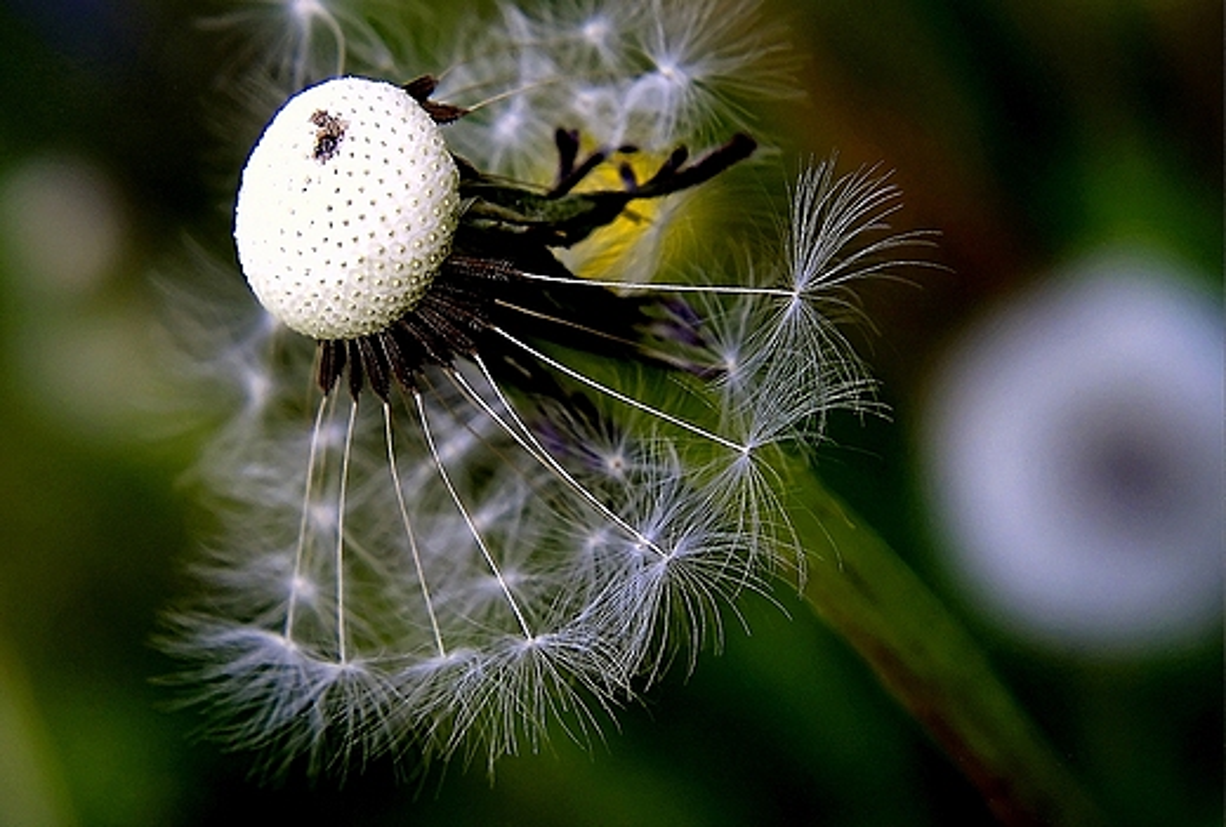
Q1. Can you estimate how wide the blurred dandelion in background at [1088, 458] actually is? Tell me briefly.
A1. The breadth of the blurred dandelion in background at [1088, 458] is about 39 mm.

